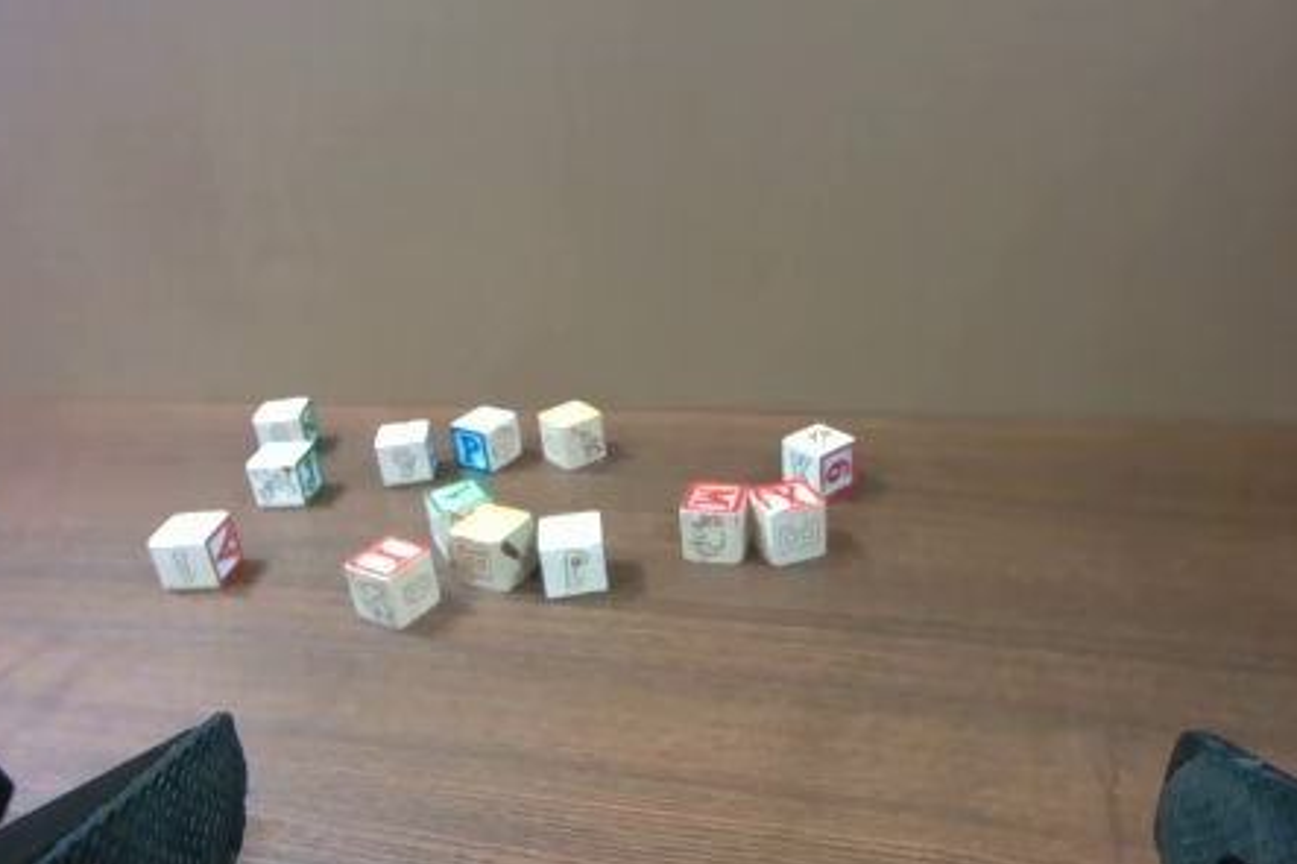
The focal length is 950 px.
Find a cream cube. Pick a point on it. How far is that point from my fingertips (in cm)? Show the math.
Where the fingertips would meet: pixel (700, 777), depth ≈ 9.5 cm
Cream cube: pixel (194, 546), depth ≈ 47.7 cm
Ahead = object depth - fingertip depth = 47.7 - 9.5 = 38.2 cm
Right of the fingertips ≈ -25.6 cm
Down from the fingertips ≈ 2.5 cm
Total distance = sqrt(ahead^2 + right^2 + down^2) = sqrt(38.2^2 + (-25.6)^2 + 2.5^2) = 46.1 cm
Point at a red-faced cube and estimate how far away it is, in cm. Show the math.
Location: (715, 505)
Edge pixels: (712, 481), (712, 560)
Span in pixels = 560 - 481 = 79 px
Physical span ≈ 3.9 cm
Depth = focal length * physical span / span in pixels = 950 * 3.9 / 79 = 46.9 cm
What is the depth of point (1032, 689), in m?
0.376
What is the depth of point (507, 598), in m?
0.459
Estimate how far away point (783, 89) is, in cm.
55.7
